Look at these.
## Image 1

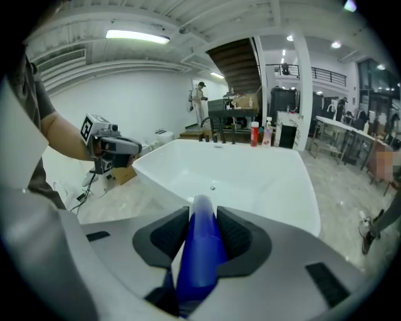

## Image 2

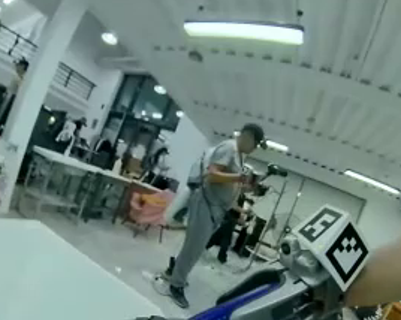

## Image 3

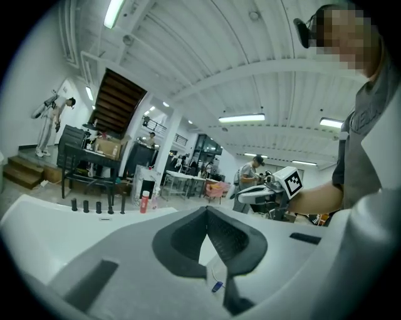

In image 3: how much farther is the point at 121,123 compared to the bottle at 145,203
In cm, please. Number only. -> 192
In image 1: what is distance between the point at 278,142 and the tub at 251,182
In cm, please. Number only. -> 126
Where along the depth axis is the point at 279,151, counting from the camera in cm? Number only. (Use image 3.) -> 382
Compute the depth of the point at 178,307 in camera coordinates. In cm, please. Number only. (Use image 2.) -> 167
